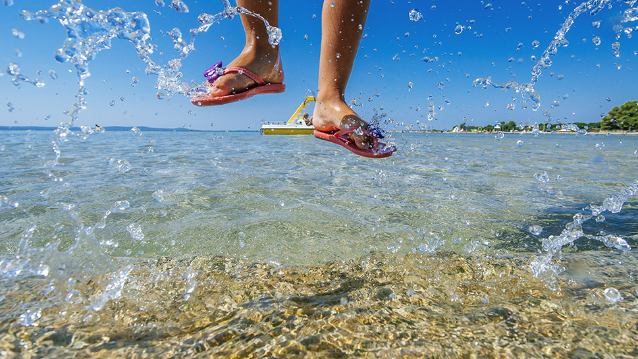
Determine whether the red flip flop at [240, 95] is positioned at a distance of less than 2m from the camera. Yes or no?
Yes
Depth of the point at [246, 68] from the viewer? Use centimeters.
~90.9cm
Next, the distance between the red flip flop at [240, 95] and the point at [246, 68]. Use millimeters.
~61mm
